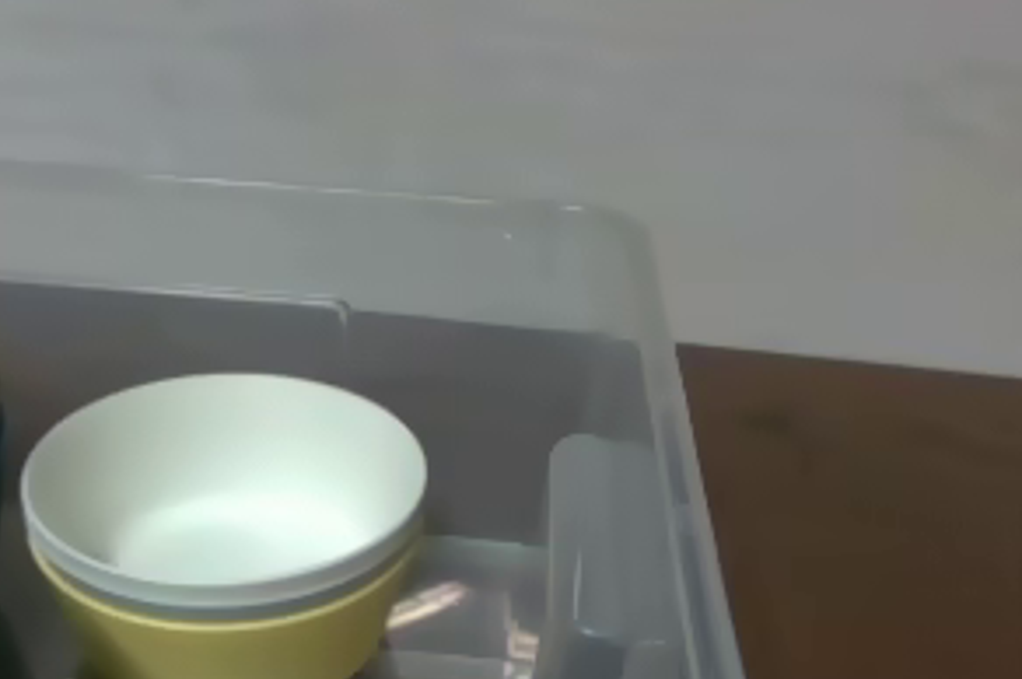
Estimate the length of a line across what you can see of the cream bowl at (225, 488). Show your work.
True span ≈ 11.7 cm
Edge pixels: (22, 493), (421, 493)
Span in pixels = 421 - 22 = 399 px
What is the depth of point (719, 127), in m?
0.538
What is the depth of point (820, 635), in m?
0.393
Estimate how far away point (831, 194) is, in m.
0.548
